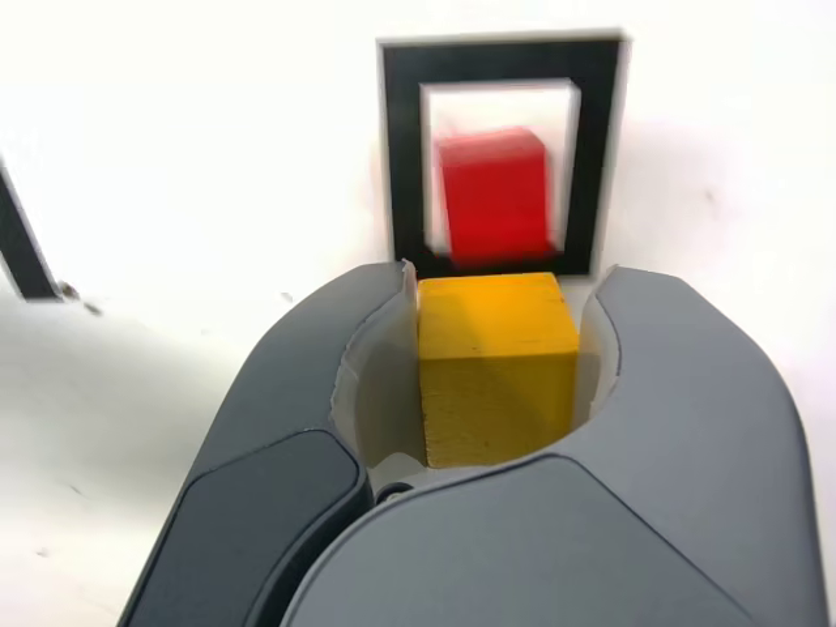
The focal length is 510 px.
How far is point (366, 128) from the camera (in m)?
0.213
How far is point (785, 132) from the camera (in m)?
0.211
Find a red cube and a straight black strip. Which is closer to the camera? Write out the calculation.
Red cube: pixel (495, 192), depth ≈ 18.4 cm
Straight black strip: pixel (24, 244), depth ≈ 24.0 cm
Comparison: 18.4 < 24.0
Answer: red cube
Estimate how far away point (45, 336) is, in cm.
26.5
